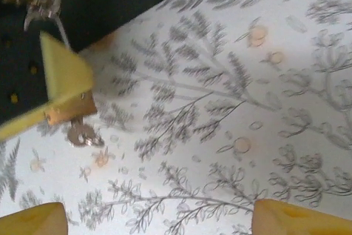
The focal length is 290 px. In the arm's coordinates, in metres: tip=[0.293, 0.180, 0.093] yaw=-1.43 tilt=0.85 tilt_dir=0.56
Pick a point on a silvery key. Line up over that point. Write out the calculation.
Silvery key: pixel (83, 134)
Spot straight below the gripper: (218, 208)
Gap right in the image ≈ -0.075 m
Gap up in the image ≈ 0.045 m
Image right, in the arm's axes = (cos(yaw), sin(yaw)) = (cos(-1.43), sin(-1.43)) = (0.140, -0.990)
Image up, in the arm's axes = (-sin(yaw), cos(yaw)) = (0.990, 0.140)
Move = gap right · image right + gap up · image up = -0.075 · (0.140, -0.990) + 0.045 · (0.990, 0.140) = (0.034, 0.081) m
Goal = tip + move = (0.293, 0.180) + (0.034, 0.081) = (0.327, 0.261) m
Distance to move = √(0.034² + 0.081²) = 0.088 m
Lined up before moving (within 0.02 m)? 0.088 ≥ 0.02, so no
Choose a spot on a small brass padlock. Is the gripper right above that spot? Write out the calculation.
Small brass padlock: pixel (70, 108)
Spot straight below the gripper: (218, 208)
Gap right in the image ≈ -0.073 m
Gap up in the image ≈ 0.058 m
Image right, in the arm's axes = (cos(yaw), sin(yaw)) = (cos(-1.43), sin(-1.43)) = (0.140, -0.990)
Image up, in the arm's axes = (-sin(yaw), cos(yaw)) = (0.990, 0.140)
Move = gap right · image right + gap up · image up = -0.073 · (0.140, -0.990) + 0.058 · (0.990, 0.140) = (0.047, 0.080) m
Goal = tip + move = (0.293, 0.180) + (0.047, 0.080) = (0.340, 0.260) m
Distance to move = √(0.047² + 0.080²) = 0.093 m
Lined up (within 0.02 m)? 0.093 ≥ 0.02, so no
